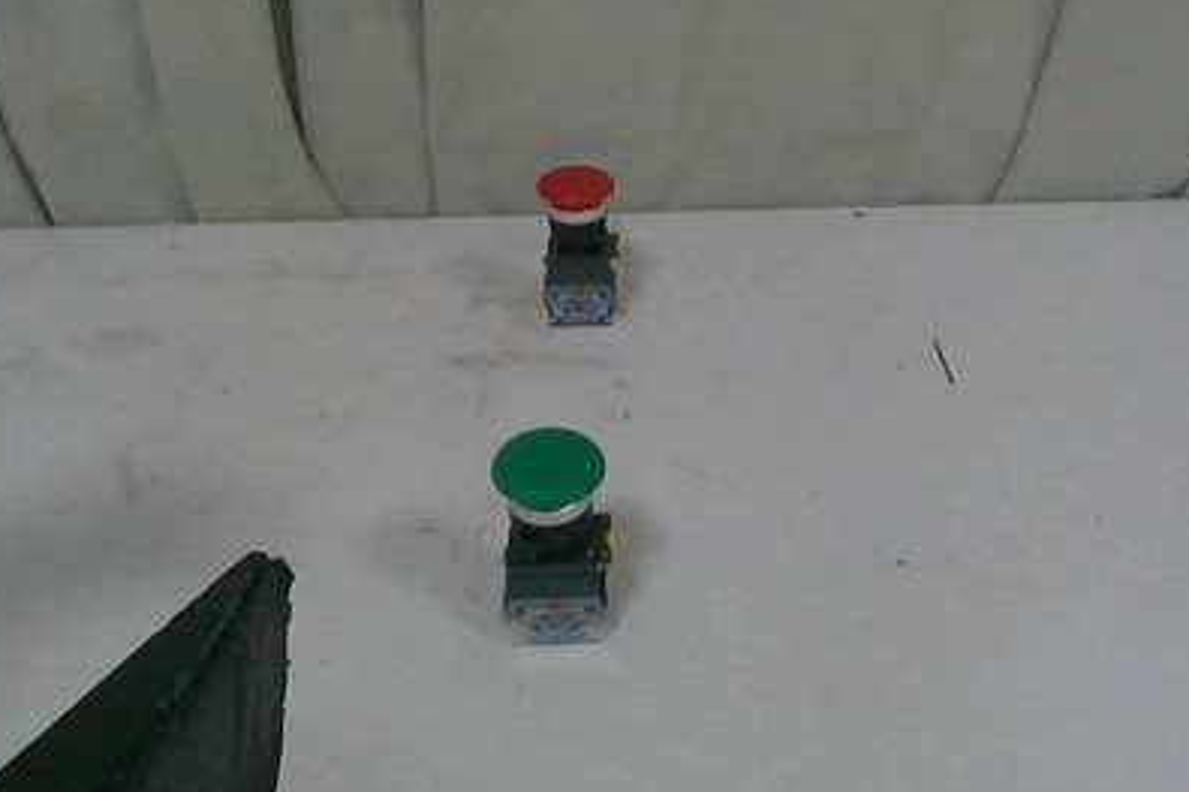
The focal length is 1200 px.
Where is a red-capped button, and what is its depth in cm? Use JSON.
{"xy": [576, 191], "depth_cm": 57.7}
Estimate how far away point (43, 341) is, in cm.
60.2
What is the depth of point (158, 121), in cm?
65.9
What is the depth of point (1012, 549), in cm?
47.2
